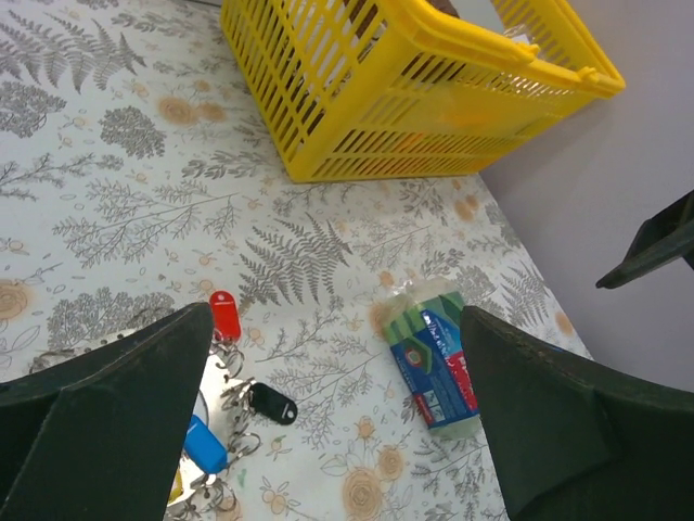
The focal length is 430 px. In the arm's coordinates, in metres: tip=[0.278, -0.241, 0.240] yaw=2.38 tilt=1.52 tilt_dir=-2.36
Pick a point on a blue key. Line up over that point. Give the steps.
Blue key: pixel (203, 447)
Spot straight below the gripper: (168, 442)
Offset right in the image ~ 0.023 m
Offset up in the image ~ -0.002 m
Image right, in the arm's axes = (cos(yaw), sin(yaw)) = (cos(2.38), sin(2.38)) = (-0.724, 0.690)
Image up, in the arm's axes = (-sin(yaw), cos(yaw)) = (-0.690, -0.724)
Move = offset right * image right + offset up * image up = 0.023 * (-0.724, 0.690) + (-0.002) * (-0.690, -0.724) = (-0.015, 0.017) m
Goal = tip + move = (0.278, -0.241) + (-0.015, 0.017) = (0.263, -0.224) m
Length of the move = sqrt((-0.015)**2 + 0.017**2) = 0.023 m
Lined up already (within 0.02 m)? 0.023 >= 0.02, so no
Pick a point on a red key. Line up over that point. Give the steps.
Red key: pixel (228, 326)
Spot straight below the gripper: (168, 442)
Offset right in the image ~ 0.025 m
Offset up in the image ~ 0.094 m
Image right, in the arm's axes = (cos(yaw), sin(yaw)) = (cos(2.38), sin(2.38)) = (-0.724, 0.690)
Image up, in the arm's axes = (-sin(yaw), cos(yaw)) = (-0.690, -0.724)
Move = offset right * image right + offset up * image up = 0.025 * (-0.724, 0.690) + 0.094 * (-0.690, -0.724) = (-0.083, -0.051) m
Goal = tip + move = (0.278, -0.241) + (-0.083, -0.051) = (0.195, -0.292) m
Length of the move = sqrt((-0.083)**2 + (-0.051)**2) = 0.097 m
Lined up already (within 0.02 m)? 0.097 >= 0.02, so no
